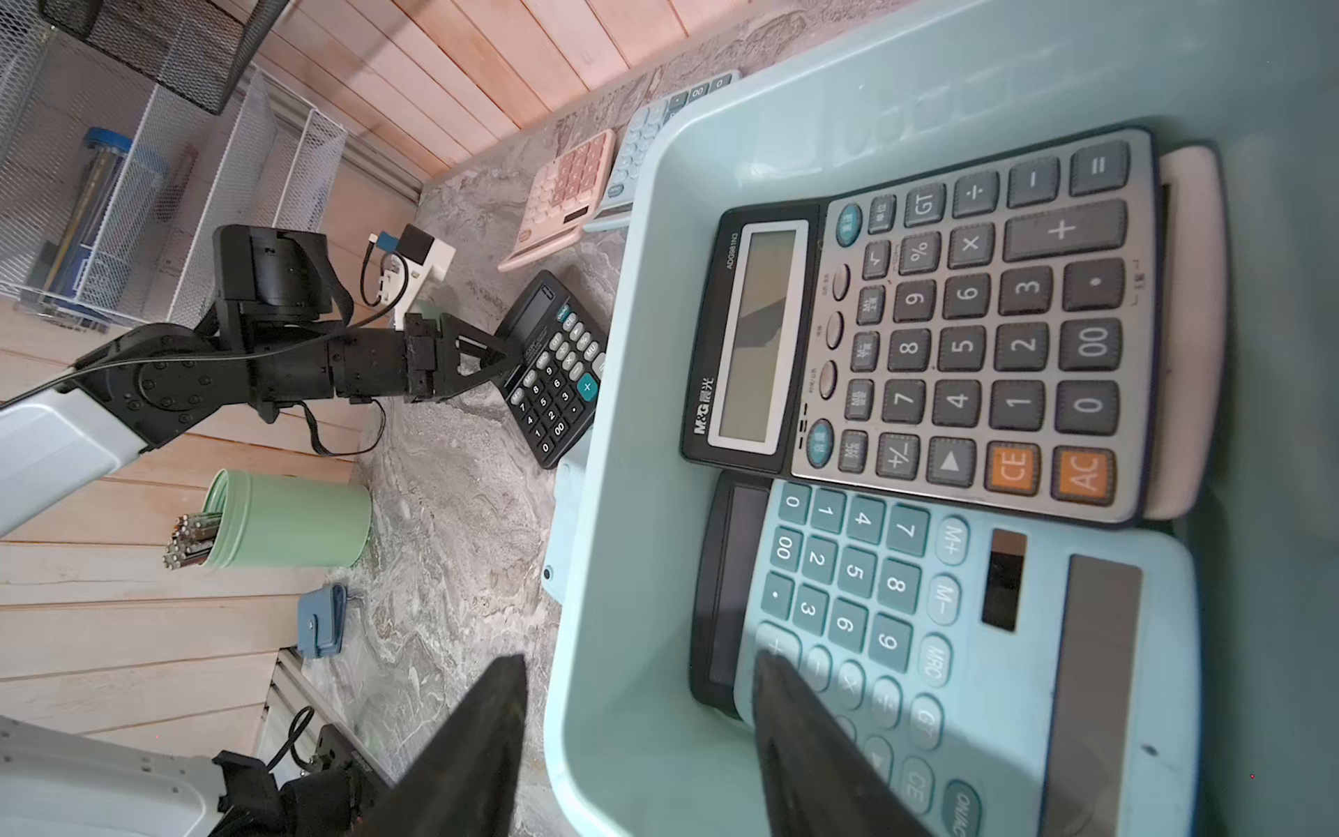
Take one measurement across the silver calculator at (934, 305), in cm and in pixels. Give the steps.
Physical span ≈ 13.8 cm
Edges: (908, 494), (953, 169)
Span in the image = √((953 - 908)² + (494 - 169)²) = 328 px
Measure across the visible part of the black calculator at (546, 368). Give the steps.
Physical span ≈ 11.8 cm
Edges: (511, 410), (591, 317)
Span in the image = √((591 - 511)² + (410 - 317)²) = 123 px
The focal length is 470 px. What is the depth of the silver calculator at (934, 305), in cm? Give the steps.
Distance = focal length × physical span / span in the image = 470 × 13.8 / 328 = 19.8 cm
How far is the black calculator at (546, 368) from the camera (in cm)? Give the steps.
Distance = focal length × physical span / span in the image = 470 × 11.8 / 123 = 45.1 cm
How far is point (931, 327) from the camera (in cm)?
20.2
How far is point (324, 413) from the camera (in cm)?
72.1
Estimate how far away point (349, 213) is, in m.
0.737
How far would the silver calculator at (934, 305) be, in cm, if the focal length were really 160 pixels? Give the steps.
Distance = focal length × physical span / span in the image = 160 × 13.8 / 328 = 6.7 cm
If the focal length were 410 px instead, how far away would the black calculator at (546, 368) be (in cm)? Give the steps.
Distance = focal length × physical span / span in the image = 410 × 11.8 / 123 = 39.3 cm
